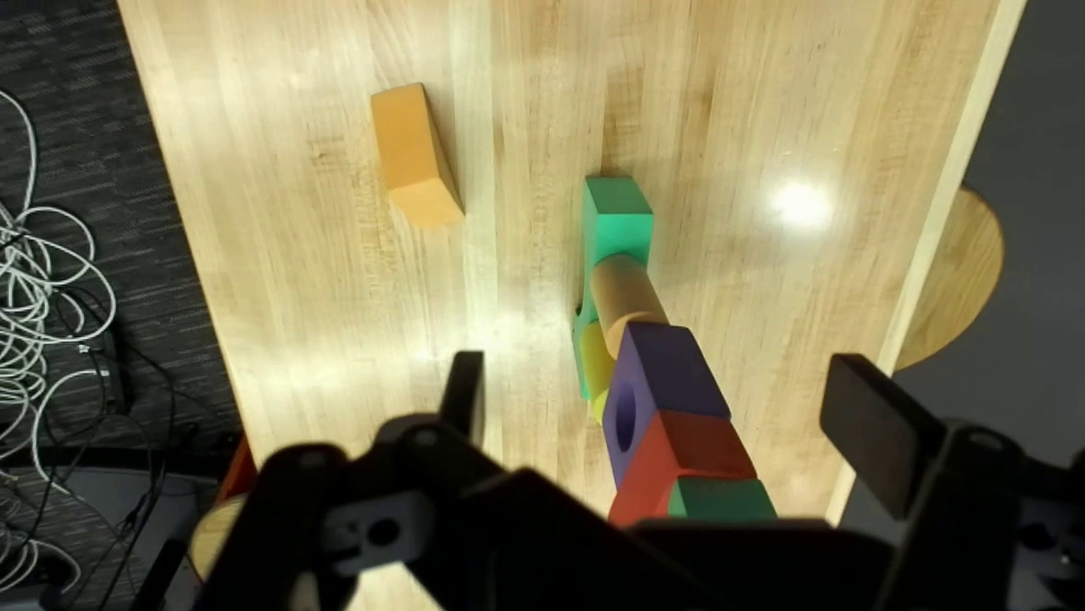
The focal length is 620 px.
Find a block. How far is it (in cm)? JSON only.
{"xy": [420, 183], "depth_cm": 40.7}
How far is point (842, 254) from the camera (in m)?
0.534
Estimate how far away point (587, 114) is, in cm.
45.1
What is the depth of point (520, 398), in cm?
57.2
